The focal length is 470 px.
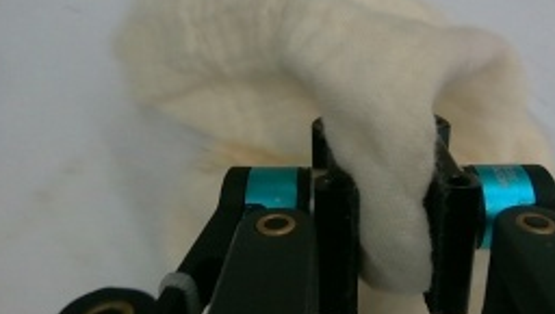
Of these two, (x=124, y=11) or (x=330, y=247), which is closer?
(x=330, y=247)

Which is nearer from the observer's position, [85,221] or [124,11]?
[85,221]

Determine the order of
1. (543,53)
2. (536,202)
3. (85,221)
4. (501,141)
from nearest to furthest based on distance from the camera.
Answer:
(536,202) < (501,141) < (543,53) < (85,221)

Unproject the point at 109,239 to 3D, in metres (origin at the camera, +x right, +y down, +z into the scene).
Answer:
(-0.061, 0.030, 0.183)

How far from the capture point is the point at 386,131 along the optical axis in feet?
0.296

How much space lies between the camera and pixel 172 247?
174 millimetres

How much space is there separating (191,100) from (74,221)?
0.064 meters

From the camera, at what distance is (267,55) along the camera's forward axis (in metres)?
0.150

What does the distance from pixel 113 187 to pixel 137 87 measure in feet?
0.144

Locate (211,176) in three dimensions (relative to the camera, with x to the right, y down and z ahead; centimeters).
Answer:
(-2.4, 0.7, 18.0)

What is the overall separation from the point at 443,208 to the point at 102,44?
7.52 inches

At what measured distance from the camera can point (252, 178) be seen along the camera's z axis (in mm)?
89

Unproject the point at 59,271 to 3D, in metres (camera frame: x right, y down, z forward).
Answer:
(-0.079, 0.042, 0.184)

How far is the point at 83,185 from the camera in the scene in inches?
7.72

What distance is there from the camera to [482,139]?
5.46 inches

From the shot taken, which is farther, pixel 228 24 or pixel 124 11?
pixel 124 11

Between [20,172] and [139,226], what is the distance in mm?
65

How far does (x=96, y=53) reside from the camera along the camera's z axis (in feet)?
0.728

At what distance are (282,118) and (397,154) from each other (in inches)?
2.98

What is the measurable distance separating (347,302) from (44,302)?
138 mm

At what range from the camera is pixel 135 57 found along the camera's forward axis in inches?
8.22

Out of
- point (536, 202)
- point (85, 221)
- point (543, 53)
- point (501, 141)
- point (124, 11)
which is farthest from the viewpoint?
point (124, 11)

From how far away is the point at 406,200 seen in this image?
85mm
